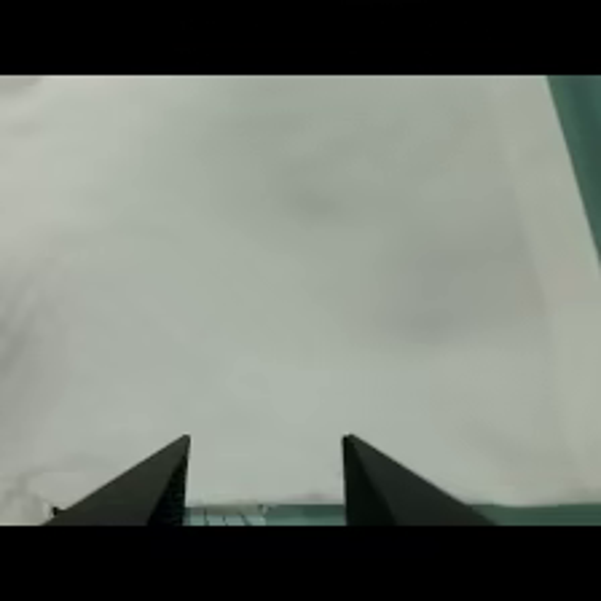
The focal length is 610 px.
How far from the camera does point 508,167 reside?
20.7cm

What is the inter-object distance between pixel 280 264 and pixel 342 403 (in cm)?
6.9

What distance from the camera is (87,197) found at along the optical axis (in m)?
0.370

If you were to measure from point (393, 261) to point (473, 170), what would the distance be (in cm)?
4.5

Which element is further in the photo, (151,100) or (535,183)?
(151,100)

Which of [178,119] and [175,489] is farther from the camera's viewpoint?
[178,119]

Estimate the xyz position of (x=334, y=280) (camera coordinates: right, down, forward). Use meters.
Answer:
(0.031, -0.023, 0.263)

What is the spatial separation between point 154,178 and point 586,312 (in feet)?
0.721

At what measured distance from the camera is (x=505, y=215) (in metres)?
0.211

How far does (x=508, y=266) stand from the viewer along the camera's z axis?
213mm

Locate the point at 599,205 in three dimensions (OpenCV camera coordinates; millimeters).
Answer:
(105, -40, 191)

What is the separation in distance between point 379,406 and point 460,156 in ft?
0.342

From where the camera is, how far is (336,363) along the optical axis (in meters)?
0.270

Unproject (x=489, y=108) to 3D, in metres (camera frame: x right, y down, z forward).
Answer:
(0.077, -0.076, 0.207)

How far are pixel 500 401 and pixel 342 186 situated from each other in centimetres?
10.4

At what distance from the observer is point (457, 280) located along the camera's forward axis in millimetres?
226

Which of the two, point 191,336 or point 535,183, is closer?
point 535,183

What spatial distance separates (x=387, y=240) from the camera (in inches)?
9.53

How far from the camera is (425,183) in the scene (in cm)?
22.7

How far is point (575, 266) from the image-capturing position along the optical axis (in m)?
0.199

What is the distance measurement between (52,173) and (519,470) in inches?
12.48
